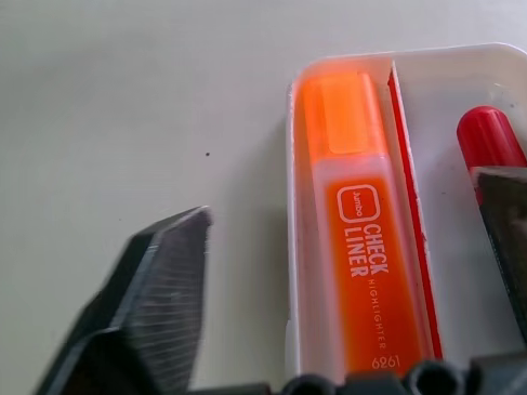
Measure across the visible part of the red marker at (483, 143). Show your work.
Physical size ≈ 1.7 cm
Endpoints: (461, 151), (513, 133)
Size in pixels = √((513 - 461)² + (151 - 133)²) = 55 px
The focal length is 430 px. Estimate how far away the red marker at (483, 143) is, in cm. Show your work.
Distance from the camera = focal length × physical size / size in pixels = 430 × 1.7 / 55 = 13.3 cm
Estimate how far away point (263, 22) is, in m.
0.184
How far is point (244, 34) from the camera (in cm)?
18.1
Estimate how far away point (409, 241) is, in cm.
12.3
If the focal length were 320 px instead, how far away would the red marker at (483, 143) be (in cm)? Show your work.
Distance from the camera = focal length × physical size / size in pixels = 320 × 1.7 / 55 = 9.9 cm
